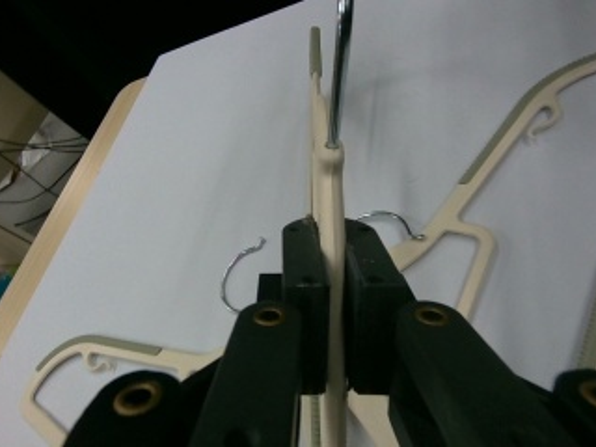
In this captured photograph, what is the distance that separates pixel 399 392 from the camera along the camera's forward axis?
0.241 feet

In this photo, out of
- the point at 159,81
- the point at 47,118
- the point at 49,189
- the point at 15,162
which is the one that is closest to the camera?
the point at 159,81

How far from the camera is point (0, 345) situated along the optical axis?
380 mm

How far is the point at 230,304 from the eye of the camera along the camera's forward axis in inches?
10.12

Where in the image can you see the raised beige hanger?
(326, 187)

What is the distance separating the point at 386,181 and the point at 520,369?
128 mm

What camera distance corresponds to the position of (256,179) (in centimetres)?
31.1

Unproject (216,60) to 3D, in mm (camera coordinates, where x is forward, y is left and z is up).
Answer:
(445, 90, 180)

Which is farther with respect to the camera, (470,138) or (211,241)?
(211,241)

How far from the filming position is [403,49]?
315mm

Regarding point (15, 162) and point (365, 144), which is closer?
point (365, 144)

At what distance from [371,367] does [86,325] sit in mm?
296

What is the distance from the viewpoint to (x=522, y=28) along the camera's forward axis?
0.271 meters

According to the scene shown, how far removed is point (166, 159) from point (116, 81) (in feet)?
3.528

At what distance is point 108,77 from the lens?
4.117ft

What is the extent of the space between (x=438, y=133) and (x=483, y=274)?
0.334 ft

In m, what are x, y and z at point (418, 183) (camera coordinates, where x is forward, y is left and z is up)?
(0.244, -0.072, 0.024)

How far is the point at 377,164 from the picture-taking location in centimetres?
26.6
